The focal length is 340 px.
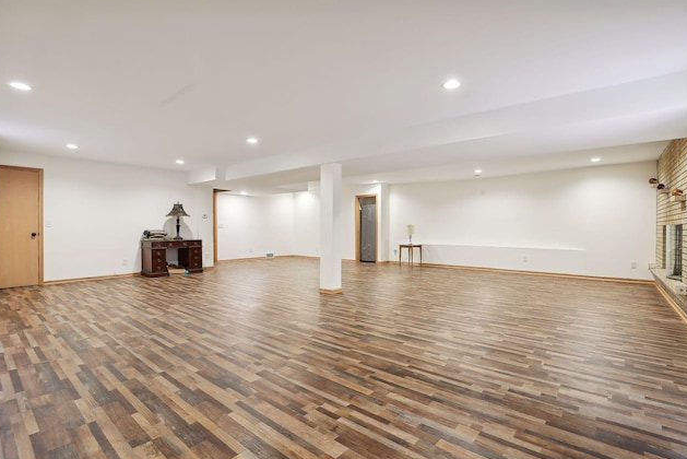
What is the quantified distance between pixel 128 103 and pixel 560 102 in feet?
15.8

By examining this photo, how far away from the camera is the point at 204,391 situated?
2326 mm

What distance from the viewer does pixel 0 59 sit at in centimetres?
280

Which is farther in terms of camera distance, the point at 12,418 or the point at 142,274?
the point at 142,274

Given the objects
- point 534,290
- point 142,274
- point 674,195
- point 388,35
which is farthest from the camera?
point 142,274

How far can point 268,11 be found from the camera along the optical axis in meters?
2.17

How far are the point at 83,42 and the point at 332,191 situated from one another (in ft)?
12.4

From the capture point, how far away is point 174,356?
9.73 feet

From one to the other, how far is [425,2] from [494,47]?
844mm

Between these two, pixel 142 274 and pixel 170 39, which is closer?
pixel 170 39

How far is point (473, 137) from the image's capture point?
4190 millimetres

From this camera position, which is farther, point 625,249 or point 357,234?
point 357,234

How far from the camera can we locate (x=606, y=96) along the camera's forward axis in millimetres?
3390

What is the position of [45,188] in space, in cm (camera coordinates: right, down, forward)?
(-603, -83, 676)

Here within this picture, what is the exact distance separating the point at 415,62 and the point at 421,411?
2685 mm

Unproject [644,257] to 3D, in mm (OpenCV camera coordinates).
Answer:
(6219, 574, 6956)

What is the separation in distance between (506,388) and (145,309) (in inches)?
178

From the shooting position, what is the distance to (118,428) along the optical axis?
6.23ft

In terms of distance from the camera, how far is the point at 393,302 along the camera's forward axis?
5.12 metres

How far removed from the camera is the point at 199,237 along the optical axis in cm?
937

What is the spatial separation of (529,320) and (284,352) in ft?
9.89

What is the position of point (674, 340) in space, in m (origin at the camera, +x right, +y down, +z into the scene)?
(3.35, 1.12, 3.41)

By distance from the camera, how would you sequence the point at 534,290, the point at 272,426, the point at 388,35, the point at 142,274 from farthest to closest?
the point at 142,274 → the point at 534,290 → the point at 388,35 → the point at 272,426
